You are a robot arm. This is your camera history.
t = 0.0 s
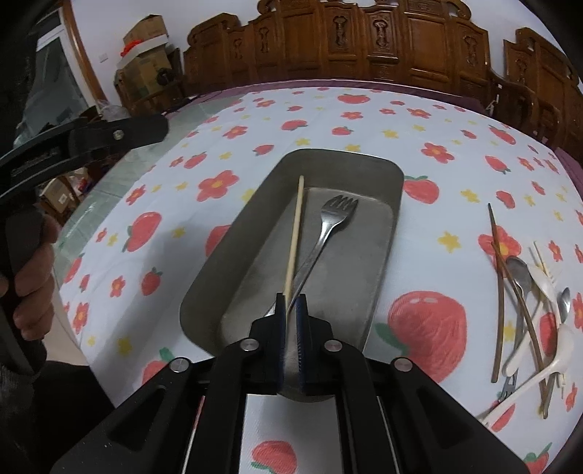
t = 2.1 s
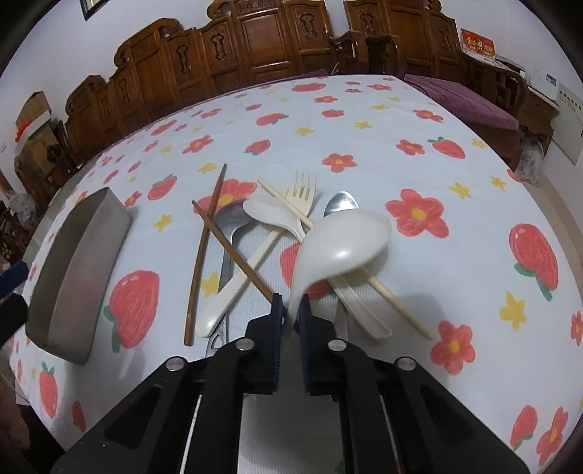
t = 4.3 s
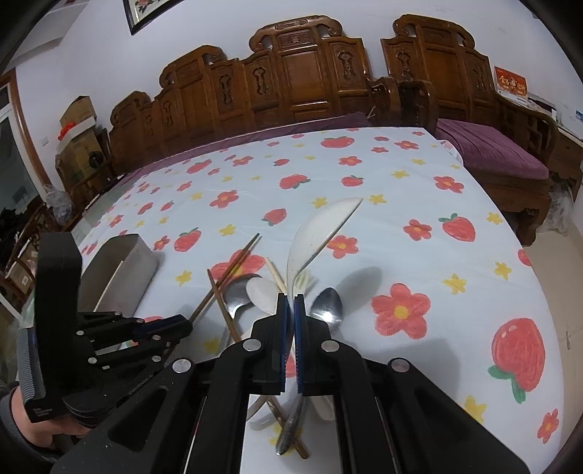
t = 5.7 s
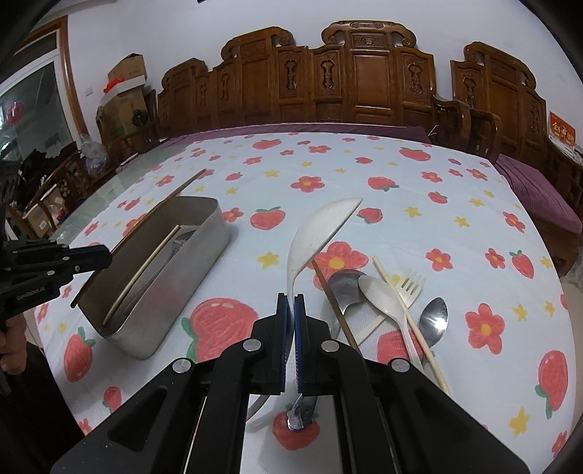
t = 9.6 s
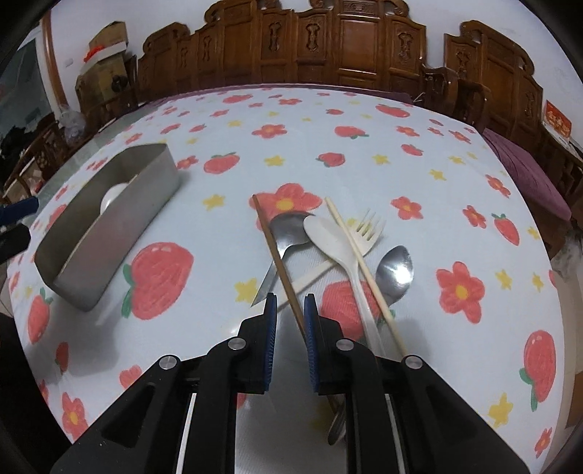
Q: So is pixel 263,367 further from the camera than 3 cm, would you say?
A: Yes
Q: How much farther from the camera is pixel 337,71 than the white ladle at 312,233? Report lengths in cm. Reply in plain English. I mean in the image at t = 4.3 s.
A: Depth-wise, pixel 337,71 exceeds the white ladle at 312,233 by 76.4 cm.
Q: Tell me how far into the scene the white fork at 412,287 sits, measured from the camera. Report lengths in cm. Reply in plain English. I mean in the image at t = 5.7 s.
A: The distance from the camera to the white fork at 412,287 comes out to 19.9 cm.
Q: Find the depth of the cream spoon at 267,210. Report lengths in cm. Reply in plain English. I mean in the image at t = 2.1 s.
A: The distance between the lens and the cream spoon at 267,210 is 16.5 cm.
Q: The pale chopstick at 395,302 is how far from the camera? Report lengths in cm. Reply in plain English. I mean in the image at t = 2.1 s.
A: In camera coordinates, the pale chopstick at 395,302 has a depth of 12.7 cm.
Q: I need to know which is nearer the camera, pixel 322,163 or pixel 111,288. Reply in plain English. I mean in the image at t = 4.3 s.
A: Depth-wise, of pixel 322,163 and pixel 111,288, the nearer is pixel 111,288.
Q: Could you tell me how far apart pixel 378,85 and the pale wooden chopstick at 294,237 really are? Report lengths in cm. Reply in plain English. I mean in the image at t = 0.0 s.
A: Between pixel 378,85 and the pale wooden chopstick at 294,237, the distance is 104.1 cm.
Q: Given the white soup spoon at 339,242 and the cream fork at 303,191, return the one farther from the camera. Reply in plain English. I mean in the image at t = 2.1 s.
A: For the white soup spoon at 339,242 versus the cream fork at 303,191, the deeper object is the cream fork.
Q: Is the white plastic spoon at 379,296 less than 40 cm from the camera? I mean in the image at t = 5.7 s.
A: Yes
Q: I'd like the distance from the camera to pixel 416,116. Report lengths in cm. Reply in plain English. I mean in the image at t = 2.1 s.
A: Pixel 416,116 has a depth from the camera of 26.9 cm.
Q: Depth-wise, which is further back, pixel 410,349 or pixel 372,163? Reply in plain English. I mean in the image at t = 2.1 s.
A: Of pixel 410,349 and pixel 372,163, the camera is farther from pixel 372,163.
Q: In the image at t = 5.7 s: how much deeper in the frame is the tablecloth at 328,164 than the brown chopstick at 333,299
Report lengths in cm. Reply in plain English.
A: Compared with the brown chopstick at 333,299, the tablecloth at 328,164 is farther from the lens by 22.1 cm.
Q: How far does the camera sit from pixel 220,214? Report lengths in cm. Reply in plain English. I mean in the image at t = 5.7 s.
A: The distance from the camera to pixel 220,214 is 25.7 cm.
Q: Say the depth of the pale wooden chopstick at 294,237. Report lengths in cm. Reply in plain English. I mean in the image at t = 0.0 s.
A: In camera coordinates, the pale wooden chopstick at 294,237 has a depth of 21.0 cm.
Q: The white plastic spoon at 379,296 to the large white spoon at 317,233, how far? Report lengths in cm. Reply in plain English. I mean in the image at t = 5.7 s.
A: The segment joining the white plastic spoon at 379,296 and the large white spoon at 317,233 has a length of 9.8 cm.
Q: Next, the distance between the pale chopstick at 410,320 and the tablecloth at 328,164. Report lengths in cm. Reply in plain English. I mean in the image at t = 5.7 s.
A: The distance separating the pale chopstick at 410,320 and the tablecloth at 328,164 is roughly 33.7 cm.
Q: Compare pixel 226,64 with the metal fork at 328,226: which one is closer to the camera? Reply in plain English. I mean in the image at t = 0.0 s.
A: Of pixel 226,64 and the metal fork at 328,226, the shallower in depth is the metal fork at 328,226.
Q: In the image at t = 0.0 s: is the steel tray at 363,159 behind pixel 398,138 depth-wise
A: No
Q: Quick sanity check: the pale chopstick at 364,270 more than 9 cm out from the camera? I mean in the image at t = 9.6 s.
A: Yes
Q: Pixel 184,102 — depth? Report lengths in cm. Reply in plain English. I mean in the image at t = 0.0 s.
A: The camera sees pixel 184,102 at a depth of 129.3 cm.
